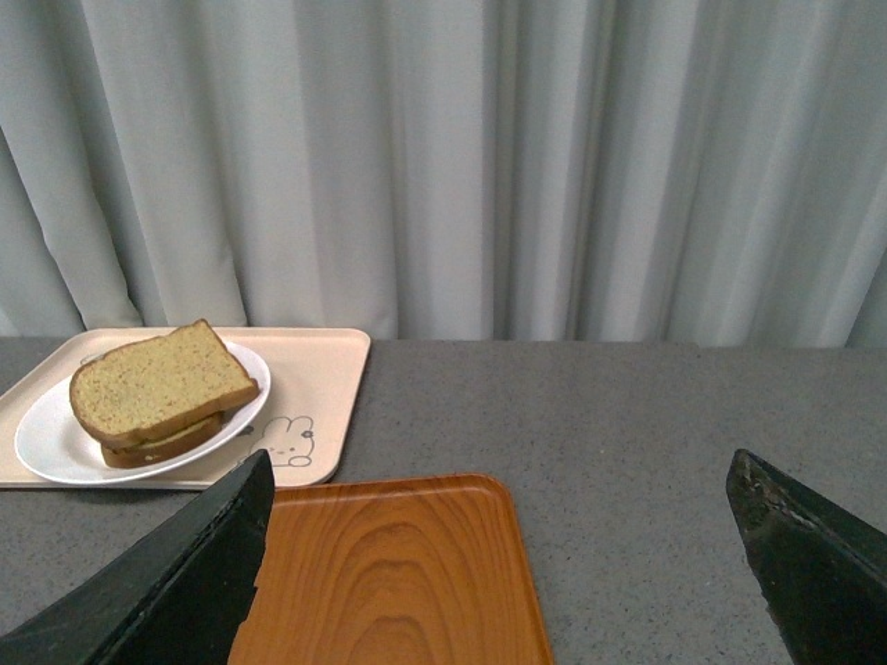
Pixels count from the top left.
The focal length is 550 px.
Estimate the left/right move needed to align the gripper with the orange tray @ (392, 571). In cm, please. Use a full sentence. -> The left-right offset of the orange tray @ (392, 571) with respect to the end effector is 4.7 cm left.
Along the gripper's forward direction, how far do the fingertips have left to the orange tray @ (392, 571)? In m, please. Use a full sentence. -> The fingertips would come level with the orange tray @ (392, 571) after a forward move of 0.189 m.
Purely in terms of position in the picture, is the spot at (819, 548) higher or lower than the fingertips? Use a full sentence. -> In the picture, the spot at (819, 548) appears lower than the fingertips.
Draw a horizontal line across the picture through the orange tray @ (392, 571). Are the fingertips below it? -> No.
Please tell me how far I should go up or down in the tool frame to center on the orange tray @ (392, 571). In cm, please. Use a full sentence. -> The up/down offset of the orange tray @ (392, 571) from the tool axis, in the gripper's own frame, is 28.1 cm down.
